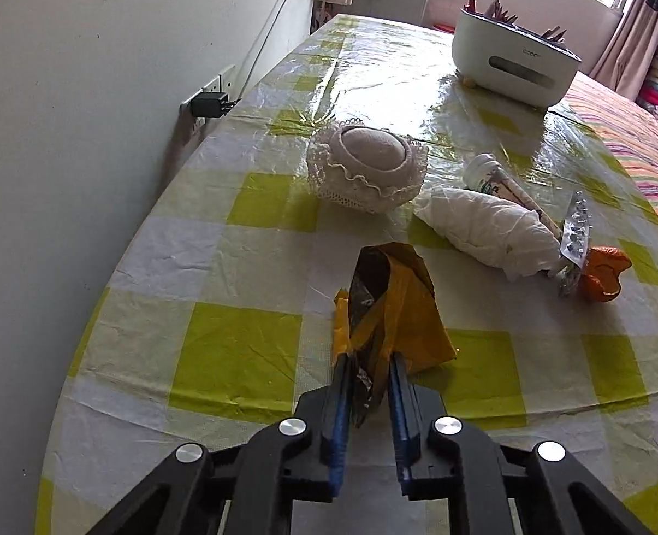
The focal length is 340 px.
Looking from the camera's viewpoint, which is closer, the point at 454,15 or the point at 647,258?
the point at 647,258

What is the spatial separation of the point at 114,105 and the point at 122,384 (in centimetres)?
42.1

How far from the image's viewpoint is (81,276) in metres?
0.37

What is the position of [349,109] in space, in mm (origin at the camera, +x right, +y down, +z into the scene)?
(18, -165, 322)

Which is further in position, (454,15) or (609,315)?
(454,15)

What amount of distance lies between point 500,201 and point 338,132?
0.369ft

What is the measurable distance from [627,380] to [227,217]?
28.5 centimetres

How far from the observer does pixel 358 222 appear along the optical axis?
0.21m

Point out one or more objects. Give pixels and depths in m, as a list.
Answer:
- crinkly yellow-and-brown wrapper (391, 311): 0.117 m

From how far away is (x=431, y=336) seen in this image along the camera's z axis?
13.0 centimetres

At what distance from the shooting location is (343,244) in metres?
0.20

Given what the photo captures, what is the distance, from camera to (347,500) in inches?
4.37

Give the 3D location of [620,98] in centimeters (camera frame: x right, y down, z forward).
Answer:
(115.7, -71.9, 84.5)

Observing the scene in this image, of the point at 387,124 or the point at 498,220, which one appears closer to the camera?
the point at 498,220

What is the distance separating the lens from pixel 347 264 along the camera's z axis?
189mm

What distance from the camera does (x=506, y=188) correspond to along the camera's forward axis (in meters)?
0.21

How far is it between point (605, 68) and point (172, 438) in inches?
128.00

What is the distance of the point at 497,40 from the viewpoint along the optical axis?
0.35 m
